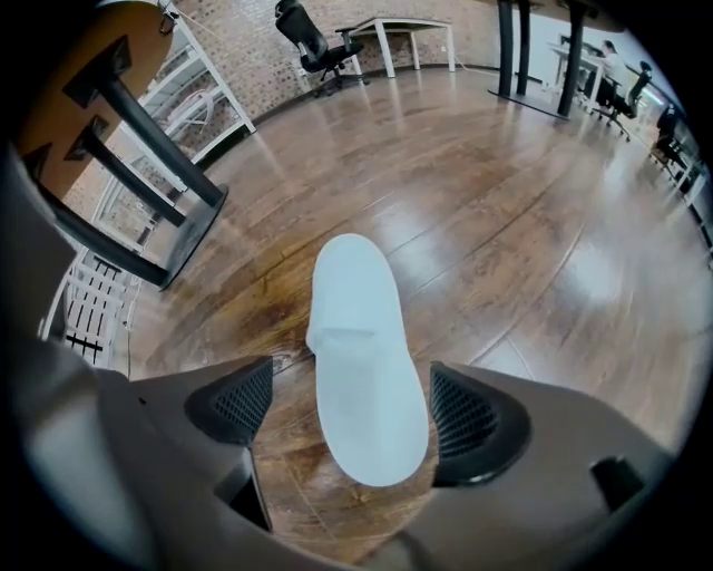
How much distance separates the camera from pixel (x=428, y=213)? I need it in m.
0.249 m.
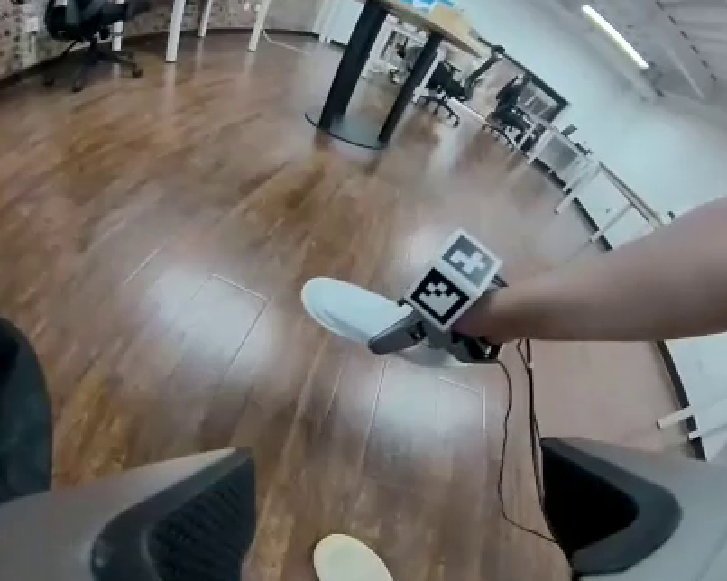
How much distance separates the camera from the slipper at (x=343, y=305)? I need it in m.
0.456 m.
